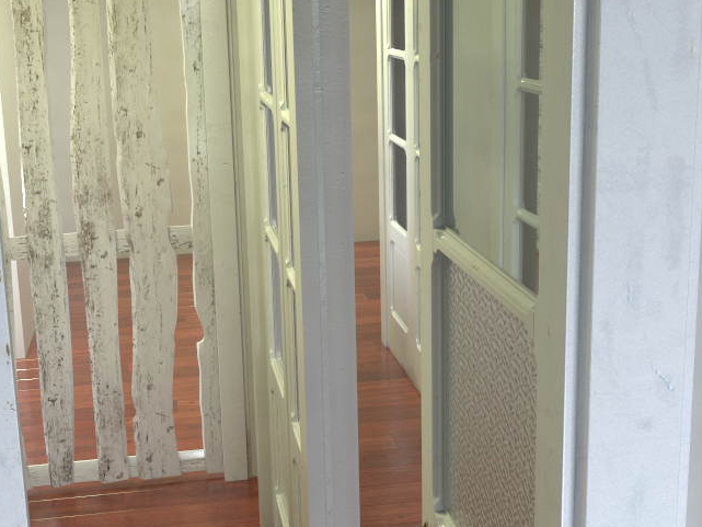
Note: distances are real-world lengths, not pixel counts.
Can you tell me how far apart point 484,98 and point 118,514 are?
3028 millimetres

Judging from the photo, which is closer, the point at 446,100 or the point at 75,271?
the point at 446,100

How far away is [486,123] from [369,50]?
20.5 feet

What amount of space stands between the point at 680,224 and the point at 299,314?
1348 millimetres

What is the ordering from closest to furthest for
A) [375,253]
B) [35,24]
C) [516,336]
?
[516,336], [35,24], [375,253]

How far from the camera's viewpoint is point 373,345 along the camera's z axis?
5.44 meters

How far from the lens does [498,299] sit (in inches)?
44.3

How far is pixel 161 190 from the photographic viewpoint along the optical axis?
3670mm

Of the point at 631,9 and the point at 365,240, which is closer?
the point at 631,9

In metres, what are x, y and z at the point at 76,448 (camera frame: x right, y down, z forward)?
(-1.21, 0.82, 4.27)

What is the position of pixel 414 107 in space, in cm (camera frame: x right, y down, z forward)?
(29, -72, 449)

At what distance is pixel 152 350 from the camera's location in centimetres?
384

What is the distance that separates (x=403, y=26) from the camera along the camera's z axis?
16.4 ft

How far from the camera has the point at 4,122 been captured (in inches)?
197

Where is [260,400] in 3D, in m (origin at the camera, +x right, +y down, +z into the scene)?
(-0.32, 0.48, 3.47)

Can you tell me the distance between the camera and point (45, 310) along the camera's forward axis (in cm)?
370

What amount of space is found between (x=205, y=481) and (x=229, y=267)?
0.91 meters

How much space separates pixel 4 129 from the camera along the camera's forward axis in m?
4.99

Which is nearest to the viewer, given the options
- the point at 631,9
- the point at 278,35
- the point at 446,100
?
the point at 631,9

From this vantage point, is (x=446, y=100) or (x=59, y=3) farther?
(x=59, y=3)

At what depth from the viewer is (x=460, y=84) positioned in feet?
4.07

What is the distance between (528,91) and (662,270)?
234mm

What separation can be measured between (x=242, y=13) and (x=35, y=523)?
6.80 ft
